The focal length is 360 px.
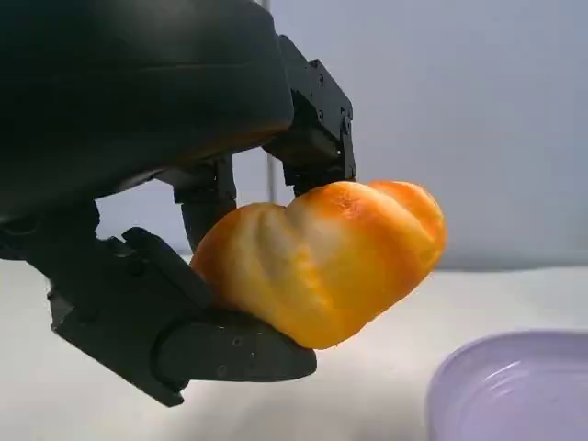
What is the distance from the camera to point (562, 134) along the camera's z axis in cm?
36.1

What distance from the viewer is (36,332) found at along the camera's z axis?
31.0cm

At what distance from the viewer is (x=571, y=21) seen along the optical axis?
1.110 feet

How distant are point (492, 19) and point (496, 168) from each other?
14.4cm

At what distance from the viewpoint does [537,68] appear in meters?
0.350

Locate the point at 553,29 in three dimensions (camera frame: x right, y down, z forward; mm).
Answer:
(243, -184, 341)

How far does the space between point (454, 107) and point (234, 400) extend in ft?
1.098

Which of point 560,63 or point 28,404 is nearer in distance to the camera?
point 28,404

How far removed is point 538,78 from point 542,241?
0.169 meters

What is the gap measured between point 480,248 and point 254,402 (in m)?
0.298

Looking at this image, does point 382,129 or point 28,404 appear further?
point 382,129

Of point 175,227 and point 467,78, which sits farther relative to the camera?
point 175,227

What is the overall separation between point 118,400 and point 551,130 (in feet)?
1.457

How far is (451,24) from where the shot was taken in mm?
350

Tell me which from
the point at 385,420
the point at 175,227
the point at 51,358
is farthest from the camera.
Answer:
the point at 175,227

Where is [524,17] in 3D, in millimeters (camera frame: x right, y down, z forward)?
(215, -196, 342)

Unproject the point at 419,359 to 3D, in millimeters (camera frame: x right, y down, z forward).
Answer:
(87, 100, 260)

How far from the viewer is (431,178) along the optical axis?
384mm

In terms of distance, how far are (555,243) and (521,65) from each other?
0.627 ft

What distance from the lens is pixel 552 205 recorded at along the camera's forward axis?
0.378m

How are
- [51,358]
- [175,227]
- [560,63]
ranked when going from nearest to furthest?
[51,358] → [560,63] → [175,227]

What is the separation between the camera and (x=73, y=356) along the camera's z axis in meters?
0.274

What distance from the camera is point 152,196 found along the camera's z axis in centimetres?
45.7
